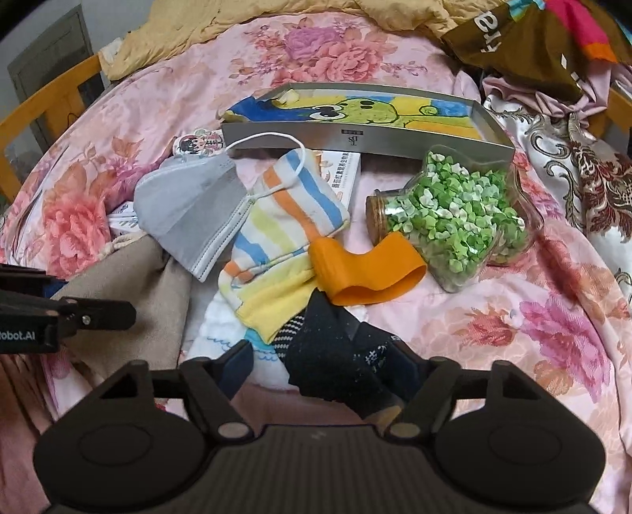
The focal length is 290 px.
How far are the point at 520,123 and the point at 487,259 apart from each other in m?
0.347

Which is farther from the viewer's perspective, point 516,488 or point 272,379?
point 272,379

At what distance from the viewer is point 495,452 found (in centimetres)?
4.1

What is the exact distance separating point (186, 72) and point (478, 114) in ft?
1.901

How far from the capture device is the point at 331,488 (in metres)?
0.038

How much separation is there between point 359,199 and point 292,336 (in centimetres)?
19.1

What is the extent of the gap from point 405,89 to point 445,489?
1.826ft

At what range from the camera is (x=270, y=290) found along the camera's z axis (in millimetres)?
193

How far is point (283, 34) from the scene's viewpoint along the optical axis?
50.1 centimetres

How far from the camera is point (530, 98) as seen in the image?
344 mm

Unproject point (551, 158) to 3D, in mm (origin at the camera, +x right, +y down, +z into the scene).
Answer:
(316, -158, 283)

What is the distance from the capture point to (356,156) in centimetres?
30.5

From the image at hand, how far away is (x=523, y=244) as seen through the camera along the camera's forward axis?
0.229 metres

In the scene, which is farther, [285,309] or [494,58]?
[494,58]

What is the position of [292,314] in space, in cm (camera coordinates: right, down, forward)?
(-1.8, 2.6, 18.8)

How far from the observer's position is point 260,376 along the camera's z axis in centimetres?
17.0

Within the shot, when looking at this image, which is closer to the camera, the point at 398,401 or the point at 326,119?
the point at 398,401
